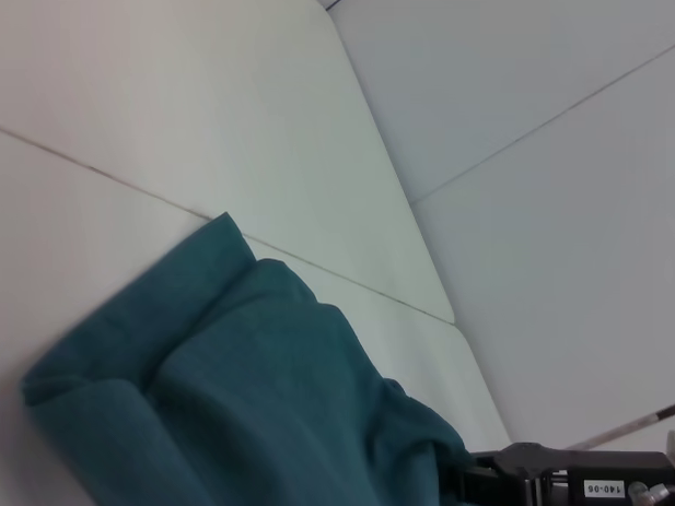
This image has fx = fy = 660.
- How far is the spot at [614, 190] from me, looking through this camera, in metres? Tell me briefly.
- The spot at [614, 190] sits about 0.787 m away.
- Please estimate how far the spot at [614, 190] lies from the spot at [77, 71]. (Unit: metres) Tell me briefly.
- 0.611 m
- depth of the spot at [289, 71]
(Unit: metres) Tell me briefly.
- It's about 0.772 m away.
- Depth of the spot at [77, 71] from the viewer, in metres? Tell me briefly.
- The depth is 0.416 m.
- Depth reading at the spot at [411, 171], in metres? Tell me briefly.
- Estimated at 0.950 m.
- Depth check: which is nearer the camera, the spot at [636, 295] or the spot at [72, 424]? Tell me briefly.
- The spot at [72, 424], it seems.
